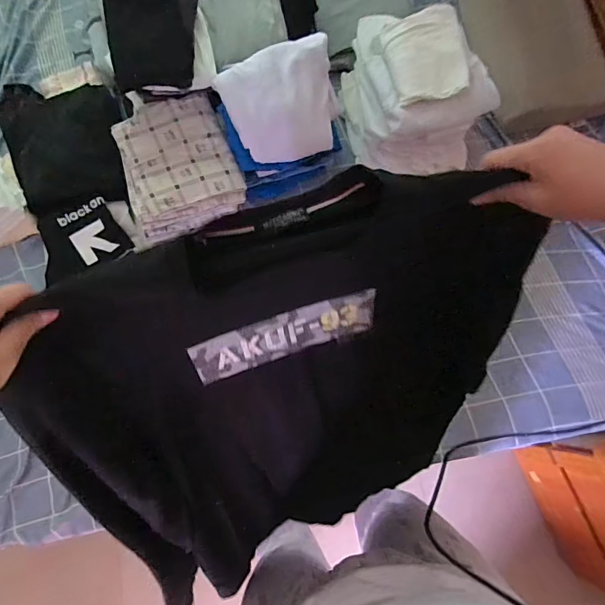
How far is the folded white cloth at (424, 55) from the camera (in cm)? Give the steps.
Edge pixels: (415, 13), (445, 99)
True size ≈ 20.6 cm
Apparent size = √((445 - 415)² + (99 - 13)²) = 91 px
Focal length ≈ 420 px
Distance from the camera = focal length · true size / apparent size = 420 · 20.6 / 91 = 95.1 cm
